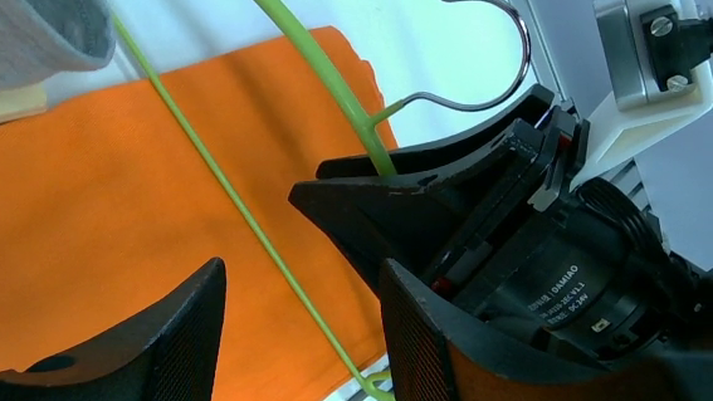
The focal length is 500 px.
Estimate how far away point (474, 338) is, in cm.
8.9
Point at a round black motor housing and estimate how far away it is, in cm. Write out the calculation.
Pixel: (585, 268)
Opposite edges: (560, 337), (616, 188)
Apparent size = sqrt((616 - 560)^2 + (337 - 188)^2) = 159 px
True size ≈ 6.7 cm
Depth = focal length * true size / apparent size = 500 * 6.7 / 159 = 21.1 cm
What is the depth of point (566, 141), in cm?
19.1
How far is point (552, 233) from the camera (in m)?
0.18
